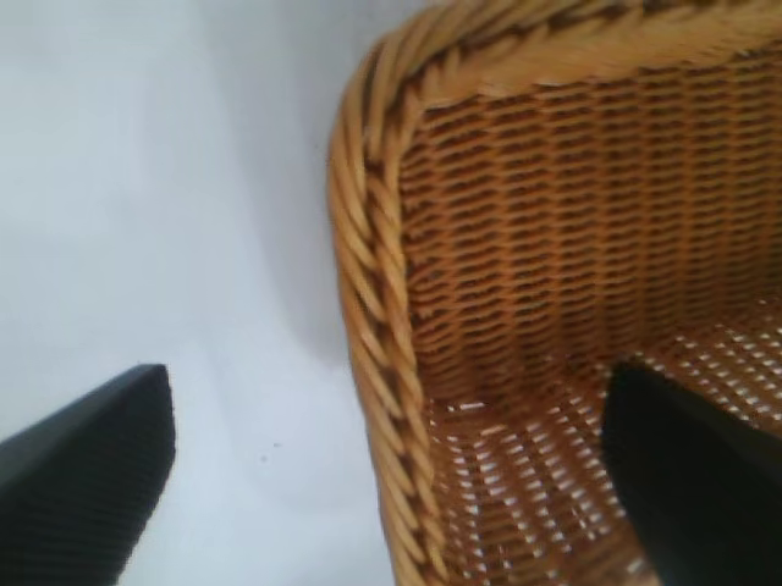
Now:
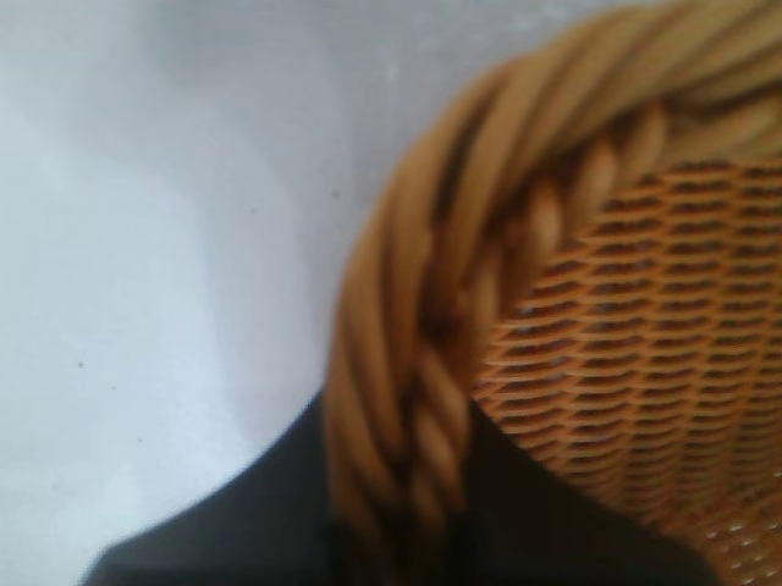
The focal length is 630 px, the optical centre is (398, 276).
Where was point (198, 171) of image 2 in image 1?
[215, 134]
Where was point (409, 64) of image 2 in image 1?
[357, 51]
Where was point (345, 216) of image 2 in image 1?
[320, 163]
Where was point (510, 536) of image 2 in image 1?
on the gripper
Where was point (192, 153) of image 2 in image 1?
[210, 121]
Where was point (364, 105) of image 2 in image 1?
[327, 82]
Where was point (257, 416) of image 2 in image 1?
[266, 319]
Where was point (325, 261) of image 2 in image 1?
[308, 198]
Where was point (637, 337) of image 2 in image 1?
[538, 240]
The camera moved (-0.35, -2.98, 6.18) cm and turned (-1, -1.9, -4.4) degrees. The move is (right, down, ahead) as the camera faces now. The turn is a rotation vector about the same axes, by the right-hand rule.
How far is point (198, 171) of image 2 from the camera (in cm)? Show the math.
Match in image 1: (215, 134)
Lens distortion: small
With the camera's turn undone = (215, 134) rotated by (1, 1.9, 4.4) degrees = (248, 111)
Shift in y = 111 - 171 = -60 px
Pixels from centre = 111 - 276 = -165 px
Depth = (focal length · move down - pixels from centre · move ahead) / shift = (630 · (-2.98) - (-165) · 6.18) / (-60) = (-1877.4 - (-1019.7)) / (-60) = -857.7 / (-60) = 14.3 cm
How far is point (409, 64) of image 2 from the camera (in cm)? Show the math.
Match in image 1: (357, 51)
Lens distortion: small
With the camera's turn undone = (357, 51) rotated by (1, 1.9, 4.4) degrees = (396, 37)
Shift in y = 37 - 64 = -27 px
Pixels from centre = 37 - 276 = -239 px
Depth = (focal length · move down - pixels from centre · move ahead) / shift = (630 · (-2.98) - (-239) · 6.18) / (-27) = (-1877.4 - (-1477.02)) / (-27) = -400.38 / (-27) = 14.8 cm
